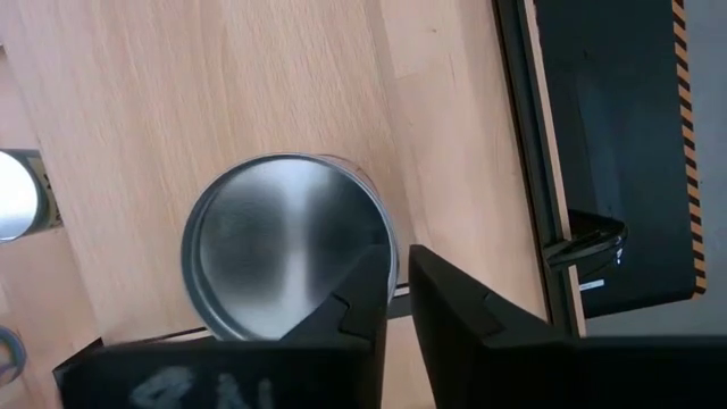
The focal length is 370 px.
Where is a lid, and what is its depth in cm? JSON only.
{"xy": [18, 189], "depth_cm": 25.2}
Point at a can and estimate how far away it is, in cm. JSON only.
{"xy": [289, 216], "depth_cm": 11.0}
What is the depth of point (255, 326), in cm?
11.3
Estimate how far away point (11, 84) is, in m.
0.336
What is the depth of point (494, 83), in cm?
34.4
